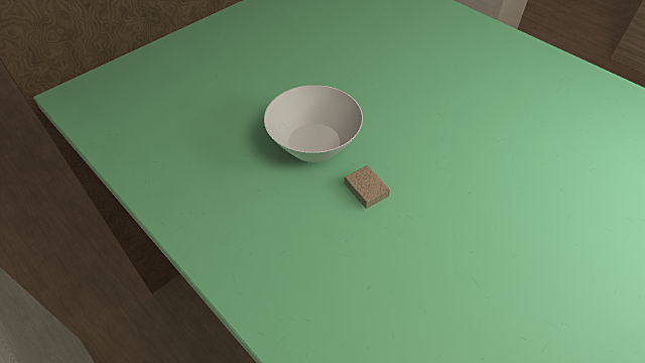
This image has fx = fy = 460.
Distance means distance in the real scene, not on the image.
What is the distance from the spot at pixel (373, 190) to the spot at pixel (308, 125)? Approx. 179 mm.
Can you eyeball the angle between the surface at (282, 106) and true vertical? Approx. 29 deg.
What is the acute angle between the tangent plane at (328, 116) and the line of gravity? Approx. 33 deg.
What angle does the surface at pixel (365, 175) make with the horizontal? Approx. 0 deg.
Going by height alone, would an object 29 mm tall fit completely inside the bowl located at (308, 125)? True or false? True.
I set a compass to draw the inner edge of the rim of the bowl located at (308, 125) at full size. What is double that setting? Approx. 149 mm.
